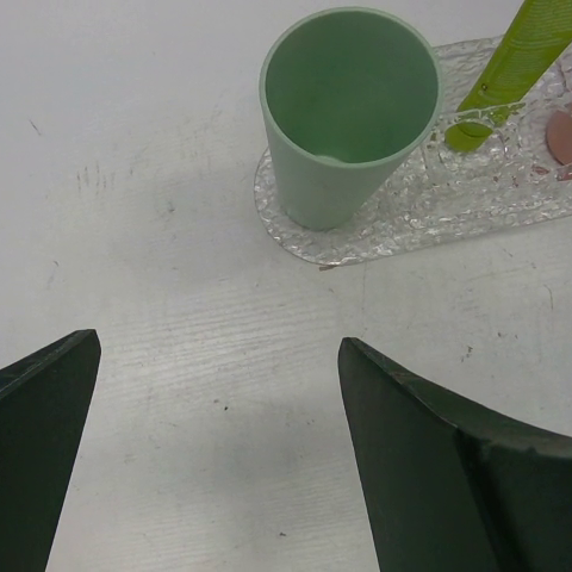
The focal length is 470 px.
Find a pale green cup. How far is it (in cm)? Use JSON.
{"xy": [349, 86], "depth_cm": 27.5}
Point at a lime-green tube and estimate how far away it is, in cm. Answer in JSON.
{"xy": [546, 24], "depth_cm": 23.1}
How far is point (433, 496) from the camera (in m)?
0.08
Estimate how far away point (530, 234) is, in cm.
33.6
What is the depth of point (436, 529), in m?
0.08
